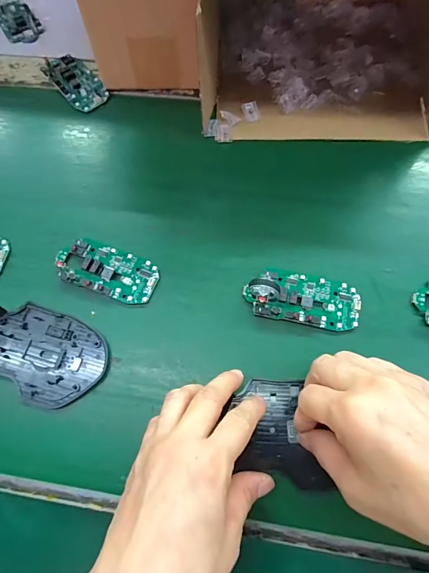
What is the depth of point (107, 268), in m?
0.318
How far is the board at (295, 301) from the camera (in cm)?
29.9
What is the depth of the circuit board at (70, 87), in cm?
40.9
